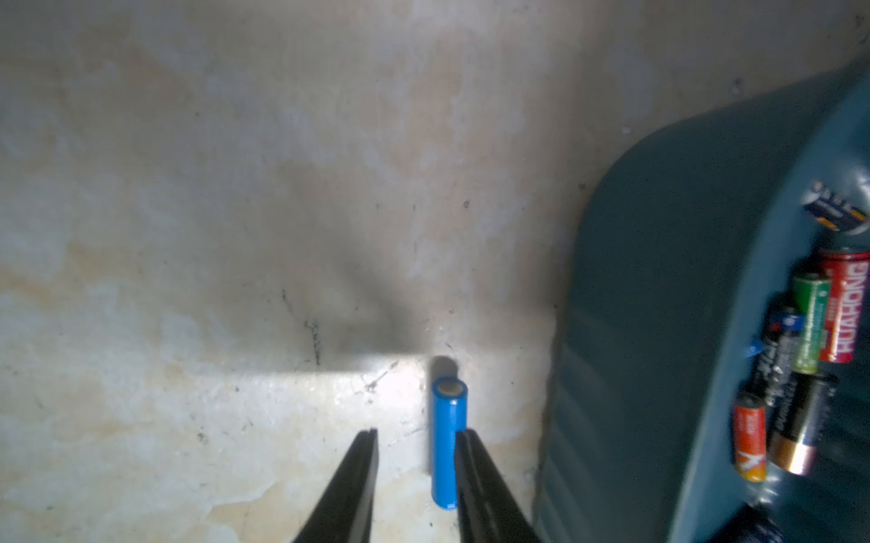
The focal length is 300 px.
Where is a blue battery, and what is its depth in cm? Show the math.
Position in the image: (444, 441)
Edges: (449, 376), (449, 510)
Size in the image = 510 - 376 = 134 px
Actual size ≈ 5.0 cm
Distance = focal length · actual size / size in the image = 300 · 5.0 / 134 = 11.2 cm
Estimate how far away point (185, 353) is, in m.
0.10
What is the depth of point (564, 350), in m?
0.12
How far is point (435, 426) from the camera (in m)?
0.12
